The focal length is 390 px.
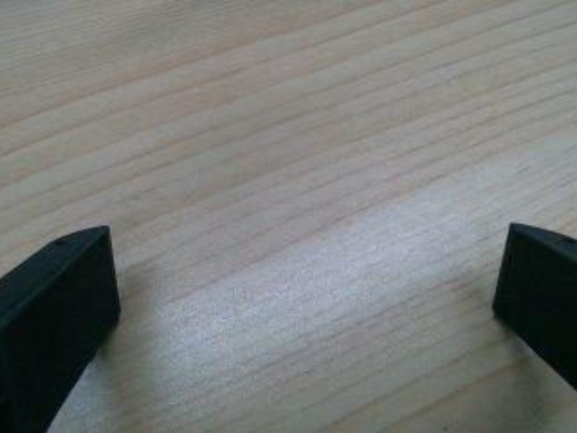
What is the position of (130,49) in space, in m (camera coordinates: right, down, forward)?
(-0.060, -0.063, 0.144)

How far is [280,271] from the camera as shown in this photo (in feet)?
0.36

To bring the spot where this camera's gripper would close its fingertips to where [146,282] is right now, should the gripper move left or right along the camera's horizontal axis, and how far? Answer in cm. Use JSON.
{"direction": "left", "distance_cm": 4.1}

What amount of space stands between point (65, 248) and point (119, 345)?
3.6cm

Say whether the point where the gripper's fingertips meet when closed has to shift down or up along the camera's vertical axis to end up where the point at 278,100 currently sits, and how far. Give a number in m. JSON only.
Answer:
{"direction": "up", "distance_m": 0.048}

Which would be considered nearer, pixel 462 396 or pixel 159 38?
pixel 462 396

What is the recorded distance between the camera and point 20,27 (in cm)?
14.5

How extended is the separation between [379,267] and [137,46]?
4.70 inches

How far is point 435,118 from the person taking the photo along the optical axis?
0.449 ft

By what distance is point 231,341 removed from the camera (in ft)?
0.33

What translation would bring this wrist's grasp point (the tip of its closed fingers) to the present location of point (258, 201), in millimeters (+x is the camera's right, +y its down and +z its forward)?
(-11, -12, 4)

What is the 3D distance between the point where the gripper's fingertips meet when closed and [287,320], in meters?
0.02

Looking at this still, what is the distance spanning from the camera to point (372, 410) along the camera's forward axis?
0.10 meters

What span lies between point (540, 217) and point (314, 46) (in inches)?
3.83

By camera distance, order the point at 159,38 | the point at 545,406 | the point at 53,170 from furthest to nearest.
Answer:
the point at 159,38 > the point at 53,170 > the point at 545,406

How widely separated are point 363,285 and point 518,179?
63 mm

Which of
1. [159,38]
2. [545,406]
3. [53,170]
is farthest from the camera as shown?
[159,38]

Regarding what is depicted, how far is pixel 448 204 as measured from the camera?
12.2cm

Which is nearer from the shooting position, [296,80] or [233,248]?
[233,248]

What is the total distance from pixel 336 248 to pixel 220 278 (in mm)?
34

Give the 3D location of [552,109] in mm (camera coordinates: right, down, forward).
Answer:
(92, -37, 141)

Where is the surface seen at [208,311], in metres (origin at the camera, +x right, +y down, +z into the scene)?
(-0.021, 0.025, 0.103)

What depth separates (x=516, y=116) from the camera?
0.14m

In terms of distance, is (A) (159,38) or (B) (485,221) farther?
(A) (159,38)

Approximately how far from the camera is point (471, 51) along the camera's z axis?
0.501 ft

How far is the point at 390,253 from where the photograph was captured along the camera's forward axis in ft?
0.37

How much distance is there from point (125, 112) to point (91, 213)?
3.9cm
